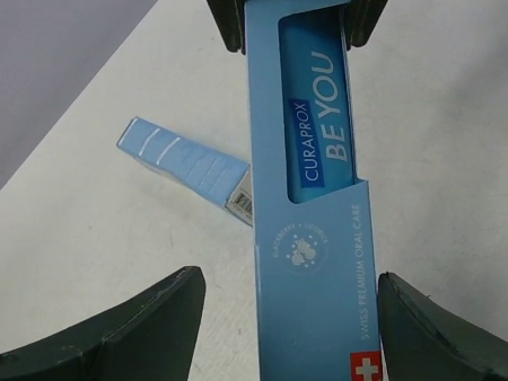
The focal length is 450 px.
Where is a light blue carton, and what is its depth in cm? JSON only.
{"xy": [320, 346], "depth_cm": 13.0}
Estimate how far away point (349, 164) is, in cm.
14.3
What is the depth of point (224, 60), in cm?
42.9
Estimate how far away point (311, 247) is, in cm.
13.4
